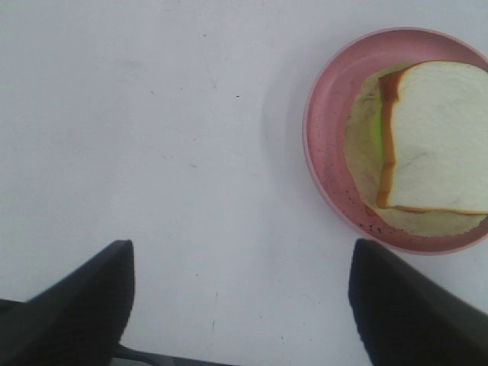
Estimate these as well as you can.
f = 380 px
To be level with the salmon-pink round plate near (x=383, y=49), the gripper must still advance 28cm.
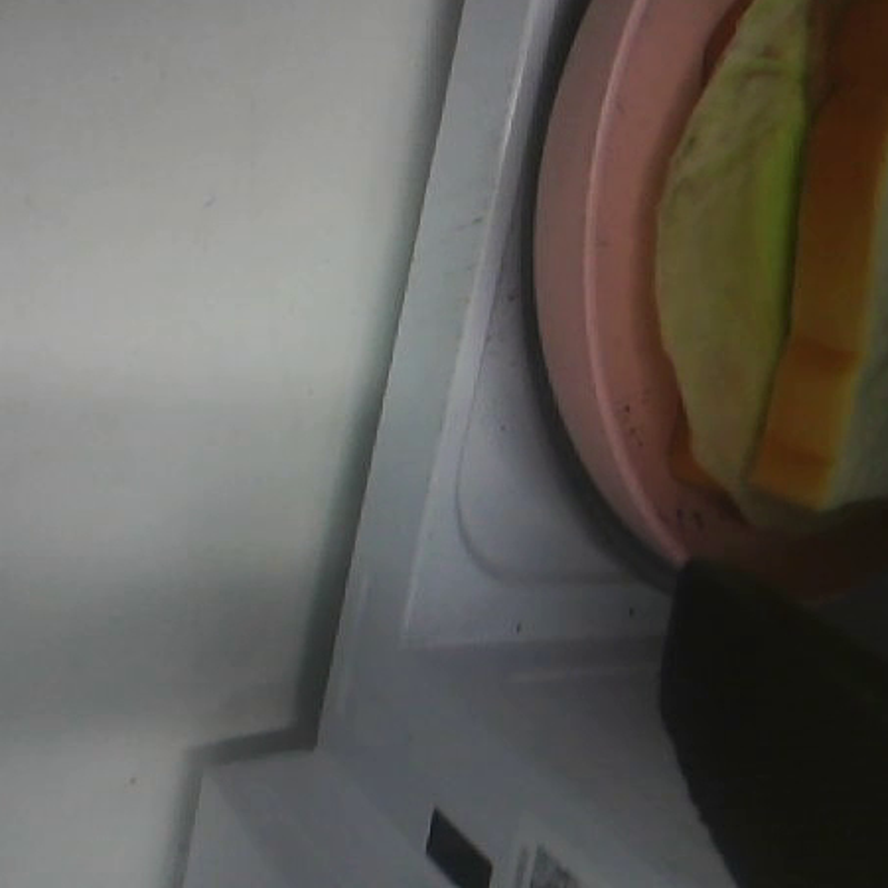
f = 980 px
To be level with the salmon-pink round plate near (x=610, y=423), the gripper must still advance 12cm.
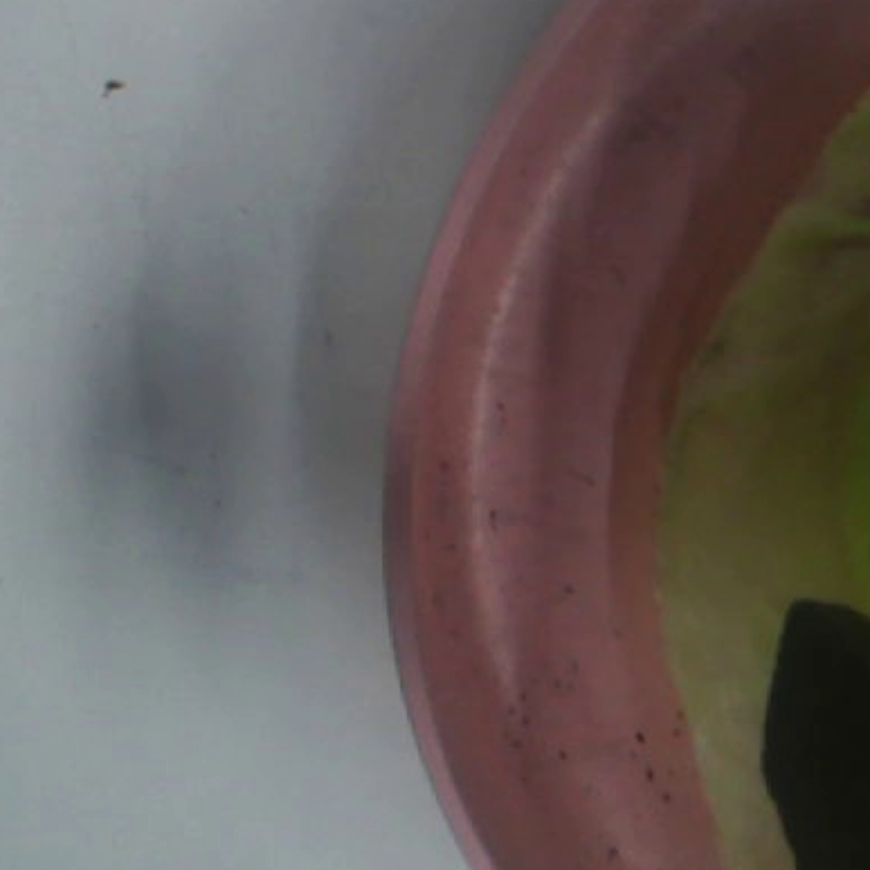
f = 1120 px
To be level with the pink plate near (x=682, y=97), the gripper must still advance 6cm.
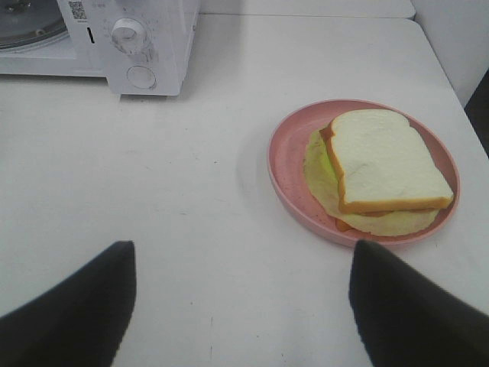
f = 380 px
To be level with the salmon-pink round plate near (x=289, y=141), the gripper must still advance 35cm.
